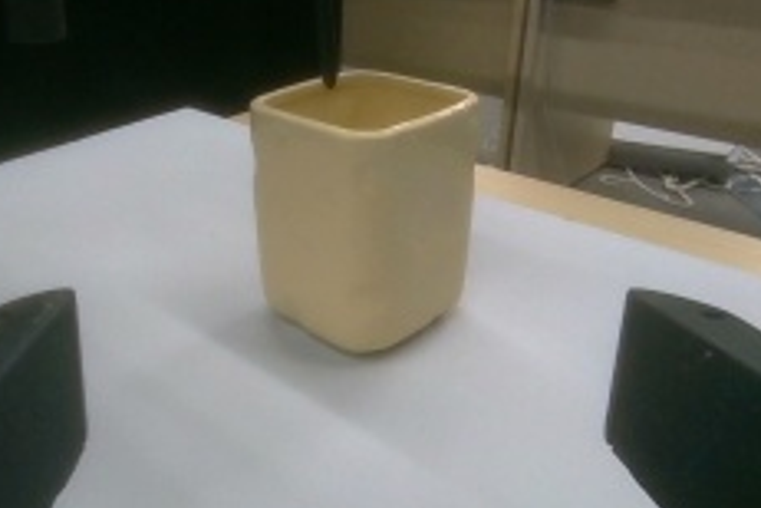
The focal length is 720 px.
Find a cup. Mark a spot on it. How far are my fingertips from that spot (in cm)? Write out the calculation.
Where the fingertips would meet: pixel (335, 322), depth ≈ 11.2 cm
Cup: pixel (364, 143), depth ≈ 28.0 cm
Forward = object depth − fingertip depth = 28.0 − 11.2 = 16.8 cm
Right of the fingertips ≈ 2.4 cm
Down from the fingertips ≈ -6.0 cm
Total distance = √(forward² + right² + down²) = √(16.8² + 2.4² + (-6.0)²) = 18.0 cm
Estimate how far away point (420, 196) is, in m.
0.302
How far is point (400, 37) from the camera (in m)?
1.837
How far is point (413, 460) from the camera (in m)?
0.280
